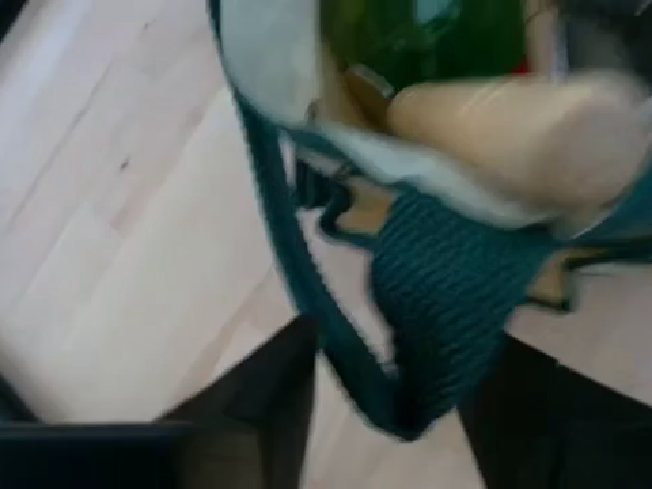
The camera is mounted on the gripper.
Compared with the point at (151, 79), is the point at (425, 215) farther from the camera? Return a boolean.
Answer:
False
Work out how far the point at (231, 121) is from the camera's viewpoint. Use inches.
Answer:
About 9.9 in.
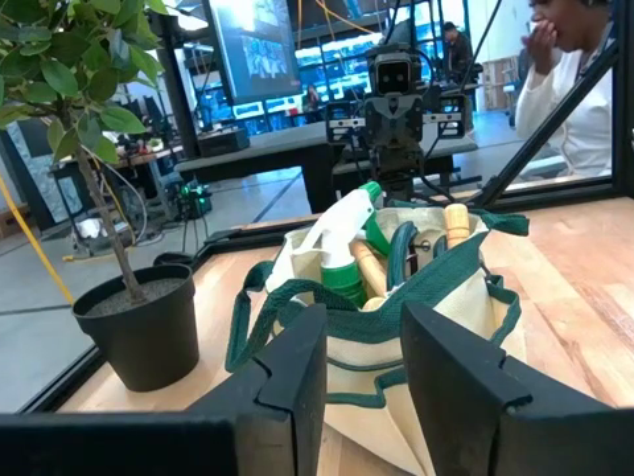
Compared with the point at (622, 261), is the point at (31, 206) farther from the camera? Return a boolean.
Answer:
True
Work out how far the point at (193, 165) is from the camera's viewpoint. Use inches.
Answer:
About 48.0 in.
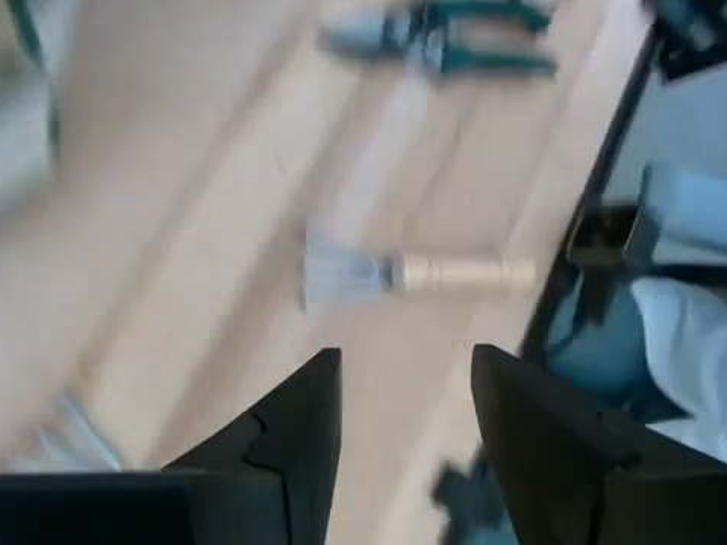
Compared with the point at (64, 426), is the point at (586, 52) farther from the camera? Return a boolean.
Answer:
True
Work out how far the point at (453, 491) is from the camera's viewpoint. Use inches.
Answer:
About 11.4 in.
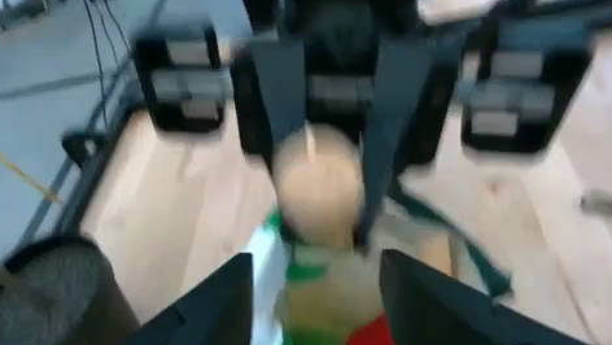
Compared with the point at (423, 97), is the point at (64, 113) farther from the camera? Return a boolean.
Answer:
True
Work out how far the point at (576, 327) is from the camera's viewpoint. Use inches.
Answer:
About 12.0 in.
